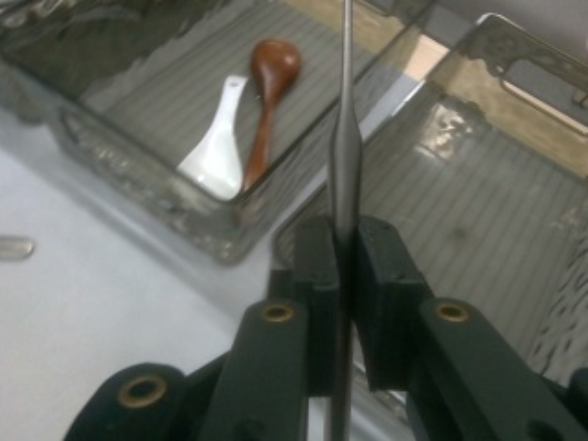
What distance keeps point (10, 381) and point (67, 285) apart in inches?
2.07

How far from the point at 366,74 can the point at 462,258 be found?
0.137 meters

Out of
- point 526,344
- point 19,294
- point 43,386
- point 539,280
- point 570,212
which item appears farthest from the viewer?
point 570,212

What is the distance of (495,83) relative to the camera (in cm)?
31.7

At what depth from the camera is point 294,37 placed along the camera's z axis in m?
0.356

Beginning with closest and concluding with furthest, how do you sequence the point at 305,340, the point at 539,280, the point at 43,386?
the point at 305,340, the point at 43,386, the point at 539,280

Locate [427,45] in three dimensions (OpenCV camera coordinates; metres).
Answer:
(0.128, -0.168, 0.378)

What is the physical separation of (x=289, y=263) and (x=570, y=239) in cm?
23.3

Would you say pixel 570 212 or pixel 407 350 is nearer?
pixel 407 350

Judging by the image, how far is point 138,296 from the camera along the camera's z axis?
23.1 centimetres

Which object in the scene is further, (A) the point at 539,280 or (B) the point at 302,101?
(B) the point at 302,101

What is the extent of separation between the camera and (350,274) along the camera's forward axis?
94mm

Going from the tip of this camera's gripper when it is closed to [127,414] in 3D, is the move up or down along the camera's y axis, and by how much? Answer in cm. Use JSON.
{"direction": "down", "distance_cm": 1.8}

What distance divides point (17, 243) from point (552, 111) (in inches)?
14.97

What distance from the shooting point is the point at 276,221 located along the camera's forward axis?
26.5cm

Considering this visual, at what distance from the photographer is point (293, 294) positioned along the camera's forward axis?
3.10 inches

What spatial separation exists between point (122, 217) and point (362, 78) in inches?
6.75

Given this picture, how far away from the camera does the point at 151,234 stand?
25.1 centimetres

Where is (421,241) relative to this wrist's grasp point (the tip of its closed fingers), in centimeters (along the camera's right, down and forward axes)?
(7.5, 0.8, 15.7)

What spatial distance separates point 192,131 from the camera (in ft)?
0.955

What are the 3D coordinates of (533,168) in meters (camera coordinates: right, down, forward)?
(0.194, -0.042, 0.316)

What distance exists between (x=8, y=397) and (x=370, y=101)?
0.932 feet

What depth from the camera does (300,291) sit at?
77 millimetres

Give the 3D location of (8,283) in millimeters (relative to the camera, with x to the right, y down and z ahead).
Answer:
(-159, 35, 226)

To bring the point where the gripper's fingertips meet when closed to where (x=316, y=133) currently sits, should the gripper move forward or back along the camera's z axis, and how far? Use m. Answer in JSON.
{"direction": "forward", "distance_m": 0.110}

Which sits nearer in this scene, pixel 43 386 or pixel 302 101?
pixel 43 386

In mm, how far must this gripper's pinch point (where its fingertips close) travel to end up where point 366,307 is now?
32
